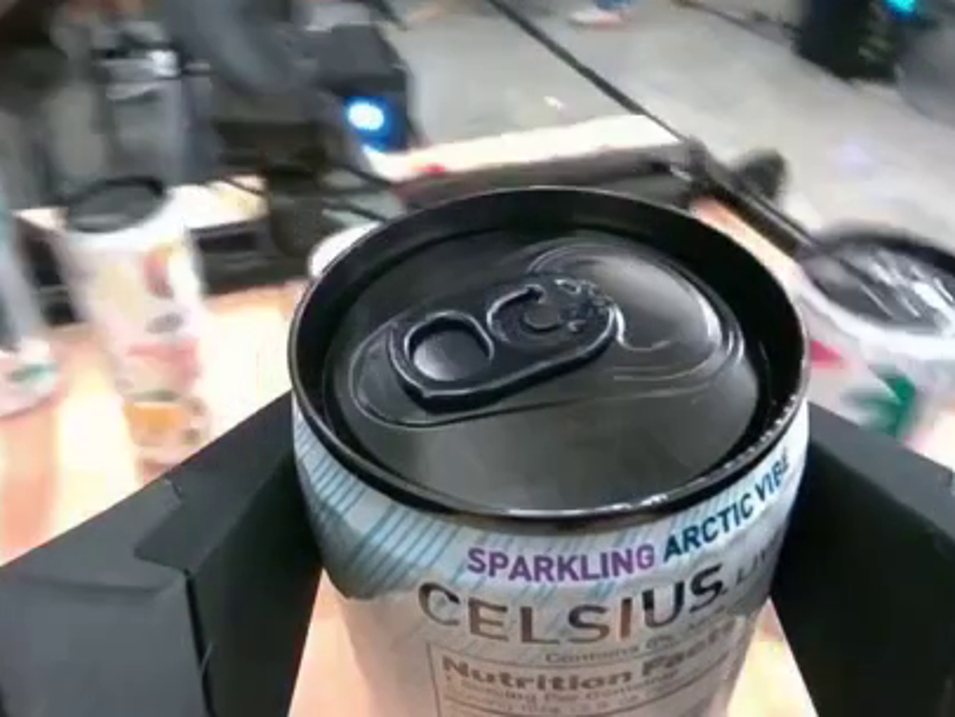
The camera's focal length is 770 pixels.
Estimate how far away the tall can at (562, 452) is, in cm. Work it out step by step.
True size: about 5.1 cm
Endpoints: (297, 452), (805, 452)
Size in pixels = 805 - 297 = 508 px
Distance = focal length * true size / size in pixels = 770 * 5.1 / 508 = 7.7 cm
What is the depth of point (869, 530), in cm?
7.4
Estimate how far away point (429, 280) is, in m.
0.092
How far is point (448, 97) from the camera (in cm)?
309.2
